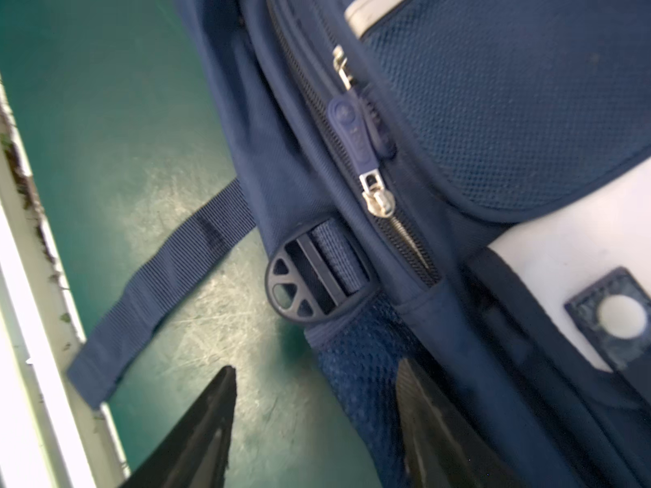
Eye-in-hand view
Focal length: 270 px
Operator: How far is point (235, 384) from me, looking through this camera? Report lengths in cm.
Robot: around 9.0 centimetres
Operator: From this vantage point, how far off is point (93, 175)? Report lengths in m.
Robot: around 0.132 metres
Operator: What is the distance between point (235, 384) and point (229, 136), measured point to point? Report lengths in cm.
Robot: around 8.7 centimetres
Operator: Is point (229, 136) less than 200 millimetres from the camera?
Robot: yes
